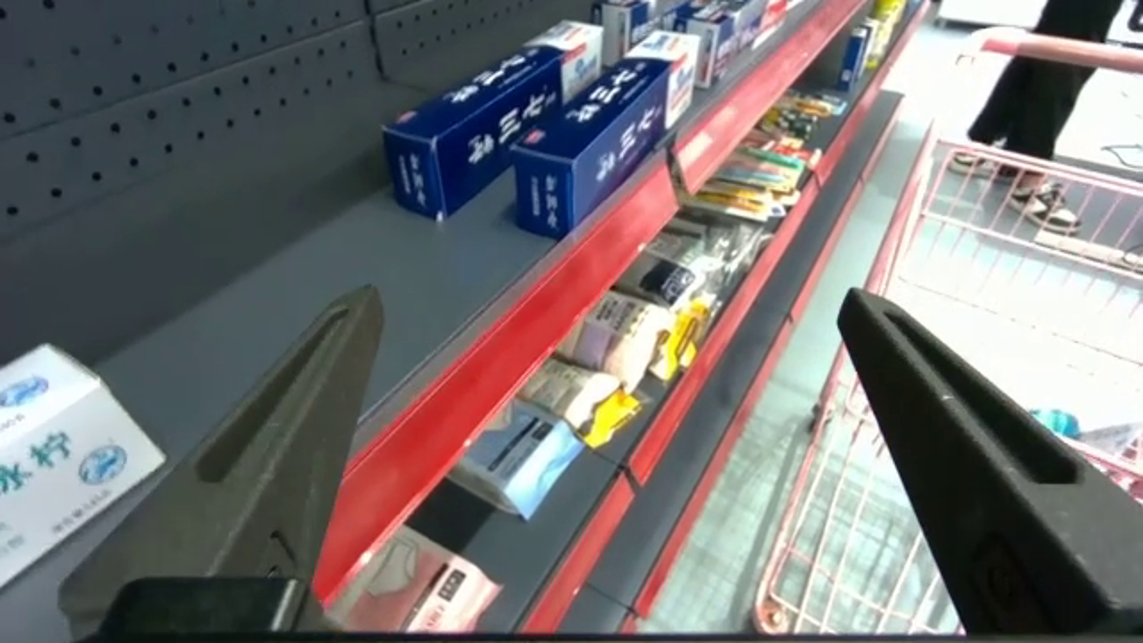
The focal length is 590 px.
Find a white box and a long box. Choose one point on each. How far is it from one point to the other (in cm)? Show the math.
White box: at (668, 45), depth ≈ 44.8 cm
Long box: at (581, 152), depth ≈ 32.2 cm
Difference in the image plane ≈ 13.9 cm
Depth difference = 44.8 − 32.2 = 12.6 cm
Straight-line distance = √(difference in the image plane² + depth difference²) = √(13.9² + 12.6²) = 18.8 cm
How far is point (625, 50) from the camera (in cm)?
55.3
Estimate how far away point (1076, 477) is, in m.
0.082
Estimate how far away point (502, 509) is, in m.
0.692
